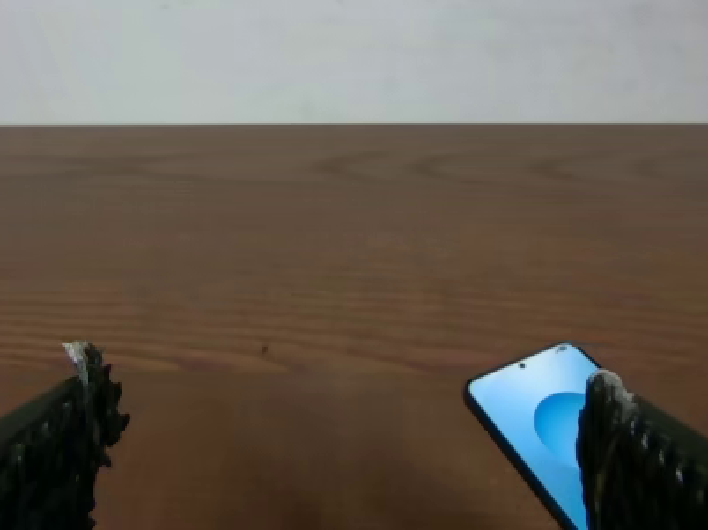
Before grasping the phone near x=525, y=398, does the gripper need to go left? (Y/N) N
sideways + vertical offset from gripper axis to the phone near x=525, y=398 Aligning the claw with the phone near x=525, y=398 in the gripper frame takes 90 millimetres to the right and 142 millimetres down.
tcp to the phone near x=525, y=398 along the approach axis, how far The forward offset of the phone near x=525, y=398 from the gripper's fingertips along the tool axis is 150 millimetres.
